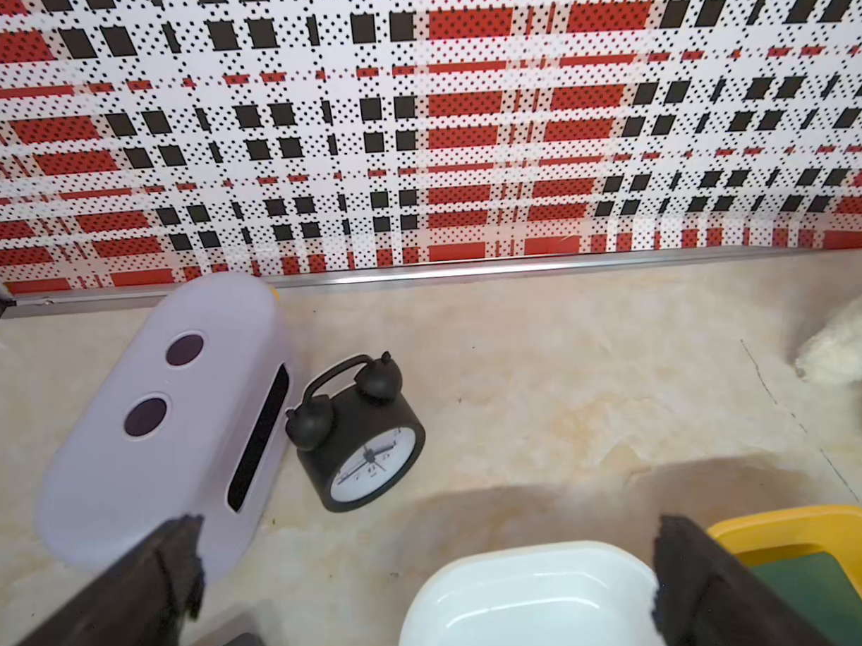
Under 4 inches from my fingertips to the black alarm clock located at (355,432)?
Answer:
No
